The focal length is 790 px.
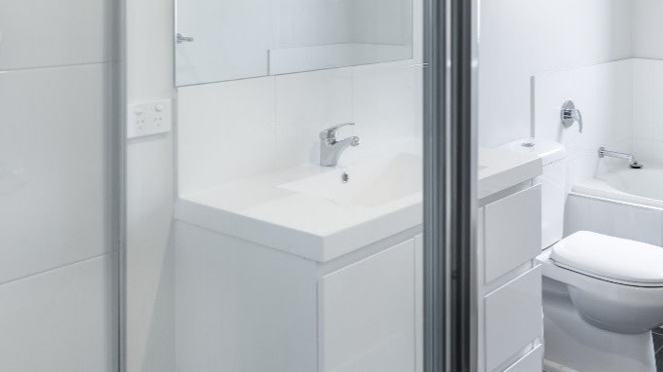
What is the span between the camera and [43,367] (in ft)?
3.66

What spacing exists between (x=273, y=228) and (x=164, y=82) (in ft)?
0.90

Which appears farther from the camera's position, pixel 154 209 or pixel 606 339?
pixel 606 339

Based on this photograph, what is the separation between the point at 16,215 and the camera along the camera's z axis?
107 cm

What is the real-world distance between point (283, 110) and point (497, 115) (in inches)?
67.0

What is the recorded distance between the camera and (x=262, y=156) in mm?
1217

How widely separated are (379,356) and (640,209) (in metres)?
2.13

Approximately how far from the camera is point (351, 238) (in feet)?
3.86

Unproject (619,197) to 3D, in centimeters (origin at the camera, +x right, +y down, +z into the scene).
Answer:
(117, 5, 310)

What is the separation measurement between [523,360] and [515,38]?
48.3 inches

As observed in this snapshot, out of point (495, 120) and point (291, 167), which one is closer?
point (291, 167)

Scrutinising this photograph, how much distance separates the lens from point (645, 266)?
246cm

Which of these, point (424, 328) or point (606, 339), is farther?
point (606, 339)

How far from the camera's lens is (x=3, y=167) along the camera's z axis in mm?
1044

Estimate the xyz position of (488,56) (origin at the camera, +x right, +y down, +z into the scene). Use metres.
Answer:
(0.55, -0.45, 2.69)

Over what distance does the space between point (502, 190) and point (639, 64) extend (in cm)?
209

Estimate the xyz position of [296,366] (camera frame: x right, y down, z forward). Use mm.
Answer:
(-47, 267, 1213)

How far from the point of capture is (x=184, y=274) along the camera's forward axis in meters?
1.24

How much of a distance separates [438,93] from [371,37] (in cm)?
13

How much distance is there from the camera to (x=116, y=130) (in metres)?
1.17

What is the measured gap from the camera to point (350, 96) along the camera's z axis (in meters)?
1.19
